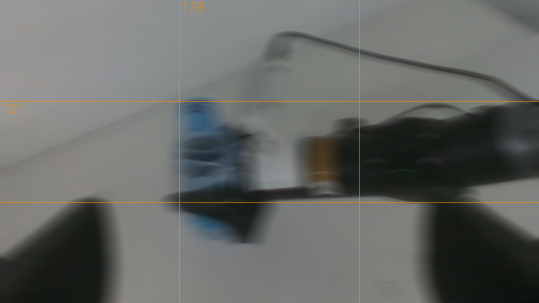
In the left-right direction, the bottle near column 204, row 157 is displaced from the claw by 5cm left.
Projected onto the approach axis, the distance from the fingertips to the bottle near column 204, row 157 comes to 32cm.
